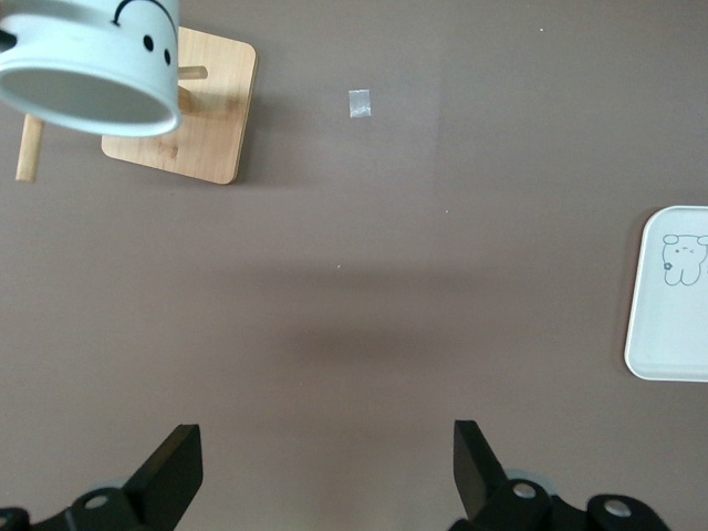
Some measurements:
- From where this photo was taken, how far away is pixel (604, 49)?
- Close to 476 millimetres.
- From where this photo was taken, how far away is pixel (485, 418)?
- Close to 565 millimetres.
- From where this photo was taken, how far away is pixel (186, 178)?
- Close to 517 millimetres.
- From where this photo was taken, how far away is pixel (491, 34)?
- Close to 476 millimetres.
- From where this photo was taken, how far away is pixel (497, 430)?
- Close to 568 millimetres.
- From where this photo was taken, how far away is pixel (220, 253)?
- Close to 533 millimetres.
